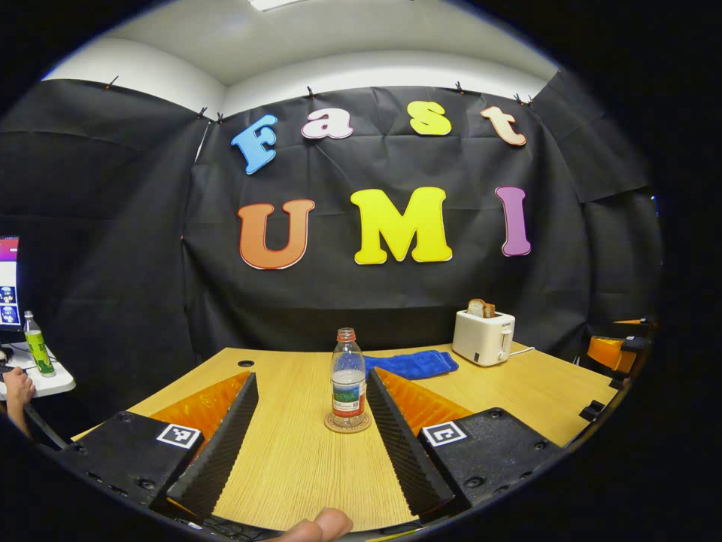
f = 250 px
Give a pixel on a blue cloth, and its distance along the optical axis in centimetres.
(412, 364), 59.9 centimeters
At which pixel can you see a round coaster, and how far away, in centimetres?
(348, 423), 34.1 centimeters
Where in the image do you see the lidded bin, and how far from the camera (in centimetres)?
This photo doesn't show any lidded bin.
